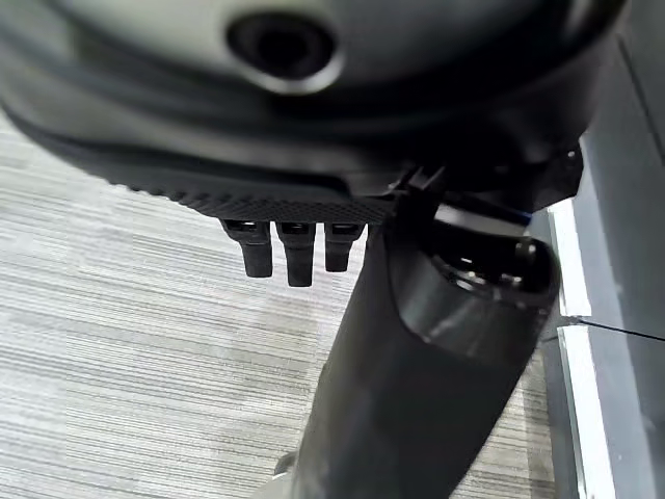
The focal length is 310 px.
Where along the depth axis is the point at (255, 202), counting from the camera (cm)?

Roughly 7.2 cm.

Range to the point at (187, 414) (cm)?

51.2 cm.

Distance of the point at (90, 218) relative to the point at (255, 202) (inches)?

Estimated: 28.1 in.

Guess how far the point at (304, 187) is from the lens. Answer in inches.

I'd say 2.4 in.

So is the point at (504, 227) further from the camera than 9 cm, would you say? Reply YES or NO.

NO

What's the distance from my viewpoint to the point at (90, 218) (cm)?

Close to 60.4 cm.

